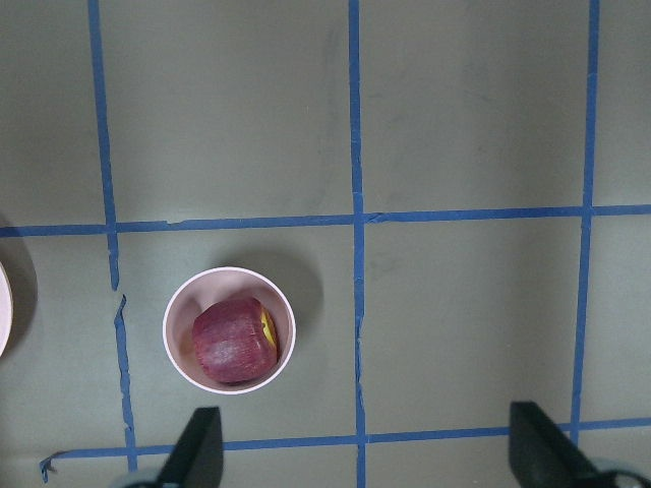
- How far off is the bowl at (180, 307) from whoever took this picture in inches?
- 17.2 in
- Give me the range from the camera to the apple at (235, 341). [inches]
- 16.5 in
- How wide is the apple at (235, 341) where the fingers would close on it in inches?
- 3.0 in
